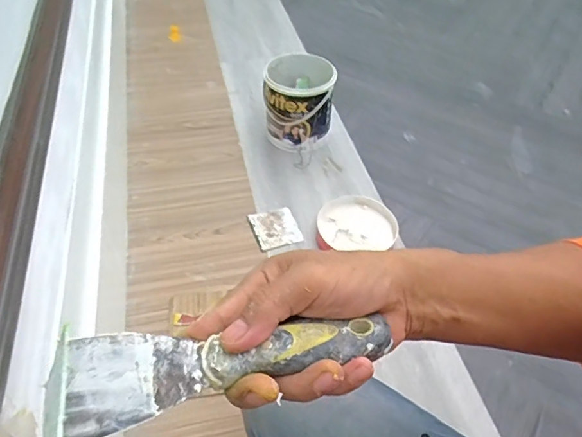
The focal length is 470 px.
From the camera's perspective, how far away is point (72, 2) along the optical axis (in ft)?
3.185

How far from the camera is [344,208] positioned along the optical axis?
1.051 m

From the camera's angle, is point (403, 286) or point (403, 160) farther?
point (403, 160)

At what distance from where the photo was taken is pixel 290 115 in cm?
115.2

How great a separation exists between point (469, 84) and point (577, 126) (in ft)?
1.060

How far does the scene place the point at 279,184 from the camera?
3.740 feet

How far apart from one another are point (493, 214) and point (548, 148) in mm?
322

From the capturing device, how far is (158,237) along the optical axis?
3.350 ft

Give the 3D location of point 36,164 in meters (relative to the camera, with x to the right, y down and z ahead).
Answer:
(-0.323, -0.068, 0.595)

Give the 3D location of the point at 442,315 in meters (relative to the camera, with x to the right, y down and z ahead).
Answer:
(0.100, 0.064, 0.308)

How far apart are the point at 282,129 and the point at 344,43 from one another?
58.2 cm

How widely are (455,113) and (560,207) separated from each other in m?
0.415

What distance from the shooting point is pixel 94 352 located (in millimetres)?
271

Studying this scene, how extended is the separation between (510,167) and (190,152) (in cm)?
83.0

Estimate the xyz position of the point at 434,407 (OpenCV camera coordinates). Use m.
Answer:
(0.237, 0.311, 0.772)

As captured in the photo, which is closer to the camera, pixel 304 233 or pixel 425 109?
pixel 304 233

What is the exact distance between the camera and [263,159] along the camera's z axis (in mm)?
1194

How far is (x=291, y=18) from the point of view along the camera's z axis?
5.556 ft

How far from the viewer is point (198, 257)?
3.262 ft

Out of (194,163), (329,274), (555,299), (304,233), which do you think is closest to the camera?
(329,274)

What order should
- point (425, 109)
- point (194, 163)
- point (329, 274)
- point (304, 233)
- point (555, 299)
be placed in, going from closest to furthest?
point (329, 274) → point (555, 299) → point (304, 233) → point (194, 163) → point (425, 109)

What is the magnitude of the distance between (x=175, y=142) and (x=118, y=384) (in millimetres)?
1067

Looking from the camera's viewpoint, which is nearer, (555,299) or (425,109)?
(555,299)
